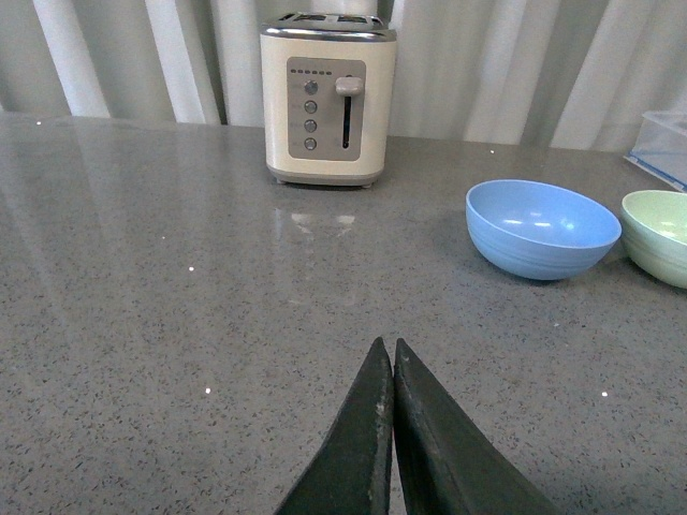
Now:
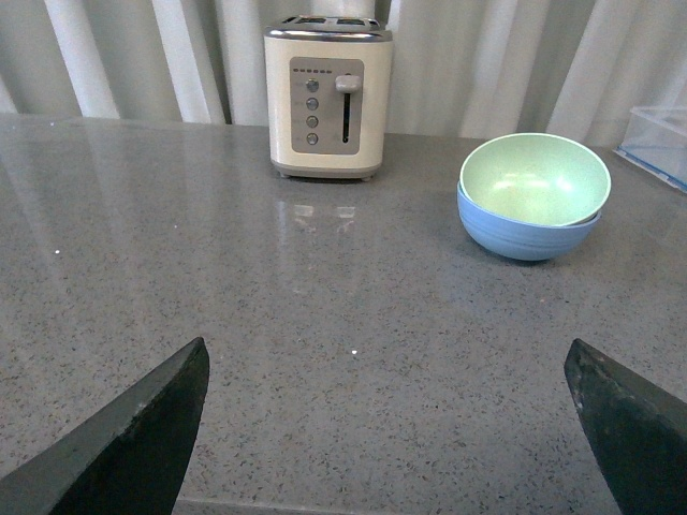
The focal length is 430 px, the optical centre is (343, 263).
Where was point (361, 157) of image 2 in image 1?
[361, 163]
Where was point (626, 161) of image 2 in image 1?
[638, 168]
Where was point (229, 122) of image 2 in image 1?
[224, 123]
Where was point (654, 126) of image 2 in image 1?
[666, 131]
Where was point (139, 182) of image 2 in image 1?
[126, 188]
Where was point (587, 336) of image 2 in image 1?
[607, 367]
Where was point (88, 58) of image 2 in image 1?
[77, 54]
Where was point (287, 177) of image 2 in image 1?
[283, 183]
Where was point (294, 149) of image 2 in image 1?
[291, 154]
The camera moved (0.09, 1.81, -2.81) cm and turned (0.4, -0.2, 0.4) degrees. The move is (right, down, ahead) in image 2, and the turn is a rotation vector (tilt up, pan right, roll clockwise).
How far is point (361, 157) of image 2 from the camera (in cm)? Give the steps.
Same point in image 1: (361, 163)
Lens distortion: small
Corrected for the turn = (361, 163) rotated by (-0.4, 0.2, -0.4) degrees = (362, 166)
Disparity in y = 166 - 157 = 9 px, too small to triangulate
Depth ≈ 53.8 cm
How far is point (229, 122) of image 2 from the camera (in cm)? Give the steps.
Same point in image 1: (224, 123)
Lens distortion: small
Corrected for the turn = (224, 123) rotated by (-0.4, 0.2, -0.4) degrees = (225, 127)
Disparity in y = 127 - 122 = 5 px, too small to triangulate
Depth ≈ 81.1 cm
